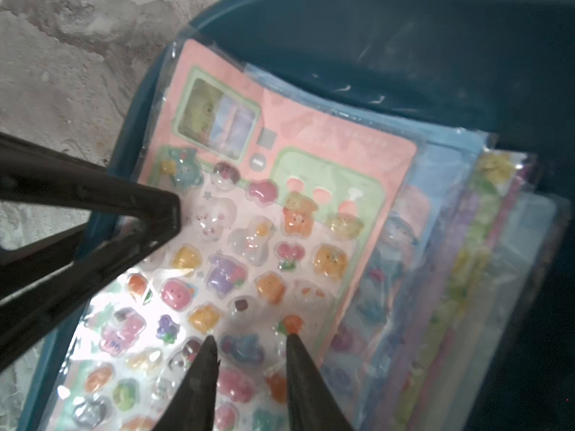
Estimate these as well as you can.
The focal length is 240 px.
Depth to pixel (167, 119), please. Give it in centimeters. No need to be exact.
9 cm.
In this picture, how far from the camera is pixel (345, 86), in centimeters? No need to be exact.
10 cm.
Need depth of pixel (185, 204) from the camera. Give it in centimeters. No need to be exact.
10 cm.
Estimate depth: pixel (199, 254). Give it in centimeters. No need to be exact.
9 cm.
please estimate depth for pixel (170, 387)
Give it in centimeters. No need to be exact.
9 cm.
